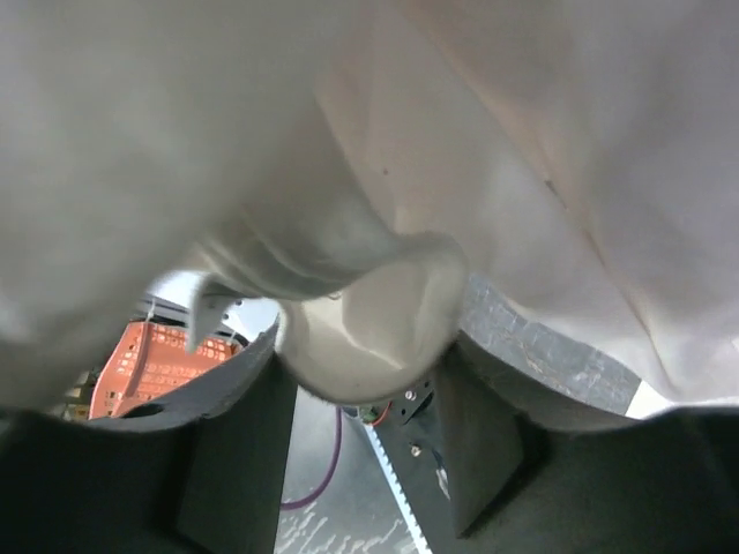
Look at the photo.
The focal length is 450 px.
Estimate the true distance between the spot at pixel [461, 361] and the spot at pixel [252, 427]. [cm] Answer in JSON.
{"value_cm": 4.8}

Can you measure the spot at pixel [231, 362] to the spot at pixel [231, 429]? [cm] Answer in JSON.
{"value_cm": 3.4}

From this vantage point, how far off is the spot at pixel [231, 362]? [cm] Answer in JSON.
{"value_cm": 10.1}

